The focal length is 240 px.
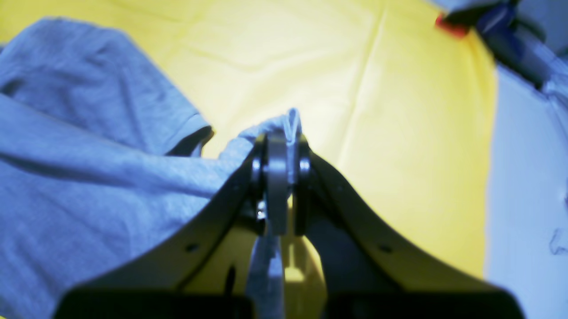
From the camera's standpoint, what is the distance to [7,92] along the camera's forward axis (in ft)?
0.78

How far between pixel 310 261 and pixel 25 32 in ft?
1.24

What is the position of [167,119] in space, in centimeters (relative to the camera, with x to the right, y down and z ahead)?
(-12.5, -4.3, 25.9)

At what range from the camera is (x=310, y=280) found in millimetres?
228

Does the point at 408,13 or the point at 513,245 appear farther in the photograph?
the point at 408,13

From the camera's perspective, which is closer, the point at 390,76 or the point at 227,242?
the point at 227,242

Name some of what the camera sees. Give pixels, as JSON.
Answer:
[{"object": "t-shirt", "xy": [89, 178]}]

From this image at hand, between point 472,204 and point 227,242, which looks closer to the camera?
point 227,242

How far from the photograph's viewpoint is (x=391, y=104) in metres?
0.34

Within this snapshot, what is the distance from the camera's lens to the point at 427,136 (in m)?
0.33

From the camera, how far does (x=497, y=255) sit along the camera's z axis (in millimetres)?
293

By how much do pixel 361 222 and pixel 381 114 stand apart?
0.974 feet

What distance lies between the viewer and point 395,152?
31.4 cm

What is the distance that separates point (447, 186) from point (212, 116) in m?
0.31

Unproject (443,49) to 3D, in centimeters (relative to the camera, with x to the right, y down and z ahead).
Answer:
(26.6, -18.6, 40.6)

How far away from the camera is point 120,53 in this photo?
0.27 m

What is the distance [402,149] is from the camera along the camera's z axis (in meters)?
0.32

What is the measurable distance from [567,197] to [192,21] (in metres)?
0.59
